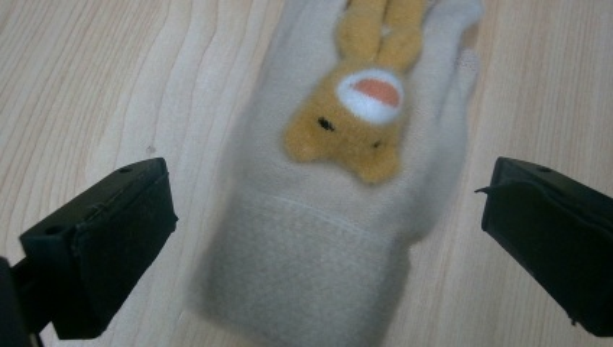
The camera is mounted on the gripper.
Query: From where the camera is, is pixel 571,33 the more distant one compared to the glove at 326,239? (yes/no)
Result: yes
